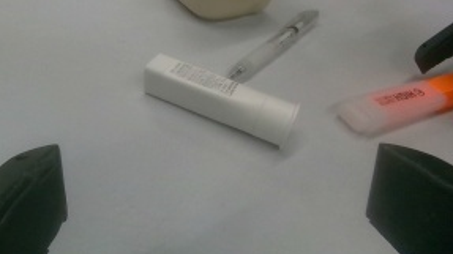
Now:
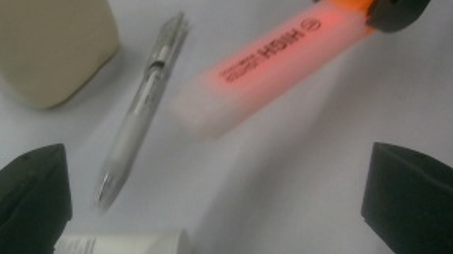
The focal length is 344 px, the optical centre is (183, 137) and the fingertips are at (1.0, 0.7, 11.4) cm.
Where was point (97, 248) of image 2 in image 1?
[240, 86]
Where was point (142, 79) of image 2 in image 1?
[278, 33]
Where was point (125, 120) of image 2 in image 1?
[262, 45]
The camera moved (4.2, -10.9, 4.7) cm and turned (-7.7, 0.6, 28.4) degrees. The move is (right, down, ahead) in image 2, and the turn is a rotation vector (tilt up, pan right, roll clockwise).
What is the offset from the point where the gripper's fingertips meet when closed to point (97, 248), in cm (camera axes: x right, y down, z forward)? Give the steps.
Match in image 1: (240, 86)
Lens distortion: small
Without the rotation = (240, 86) rotated by (7.7, -0.6, -28.4) degrees = (195, 18)
Parallax in y = 18 − 248 = -230 px
Pixels from centre = 18 − 137 = -119 px
Depth = (focal length × move down − pixels from centre × move ahead) ÷ parallax = (344 × (-10.9) − (-119) × 4.7) ÷ (-230) = (-3749.6 − (-559.3)) ÷ (-230) = -3190.3 ÷ (-230) = 13.9 cm
Right of the camera = (x − centre x) × depth ÷ focal length = (97 − 183) × 13.9 ÷ 344 = -3.5 cm
Down from the camera = (y − centre y) × depth ÷ focal length = (248 − 137) × 13.9 ÷ 344 = 4.5 cm
Offset = (right, down, depth) − fingertips = (-3.5, 4.5, 13.9) − (1.0, 0.7, 11.4) = (-4.5, 3.8, 2.5) cm
Between the fingers? no
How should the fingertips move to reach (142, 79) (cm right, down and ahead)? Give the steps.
Match in image 1: (278, 33)
Lens distortion: small
Without the rotation = (278, 33) rotated by (7.7, -0.6, -28.4) degrees = (204, -52)
Parallax in y = -52 − 79 = -131 px
Pixels from centre = -52 − 137 = -189 px
Depth = (focal length × move down − pixels from centre × move ahead) ÷ parallax = (344 × (-10.9) − (-189) × 4.7) ÷ (-131) = (-3749.6 − (-888.3)) ÷ (-131) = -2861.3 ÷ (-131) = 21.8 cm
Right of the camera = (x − centre x) × depth ÷ focal length = (142 − 183) × 21.8 ÷ 344 = -2.6 cm
Down from the camera = (y − centre y) × depth ÷ focal length = (79 − 137) × 21.8 ÷ 344 = -3.7 cm
Offset = (right, down, depth) − fingertips = (-2.6, -3.7, 21.8) − (1.0, 0.7, 11.4) = (-3.6, -4.4, 10.4) cm
Between the fingers? no
